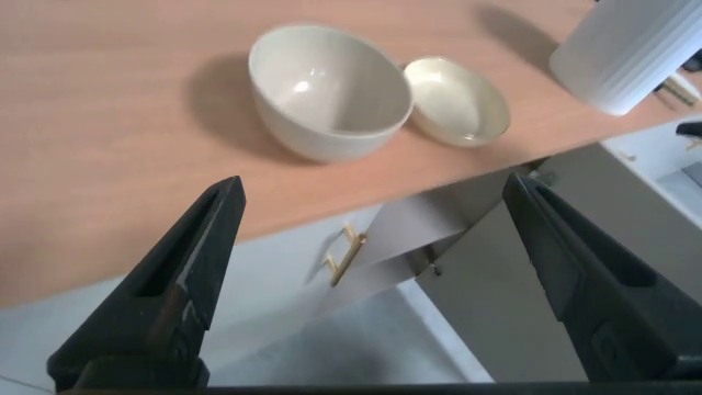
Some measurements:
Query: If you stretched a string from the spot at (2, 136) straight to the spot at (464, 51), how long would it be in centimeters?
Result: 57.0
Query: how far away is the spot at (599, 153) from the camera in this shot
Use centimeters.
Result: 54.2
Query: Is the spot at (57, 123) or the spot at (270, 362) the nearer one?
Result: spot at (57, 123)
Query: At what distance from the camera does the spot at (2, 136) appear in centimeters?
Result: 24.6
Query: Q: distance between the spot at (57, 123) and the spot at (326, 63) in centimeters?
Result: 22.8
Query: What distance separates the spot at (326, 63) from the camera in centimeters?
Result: 35.1
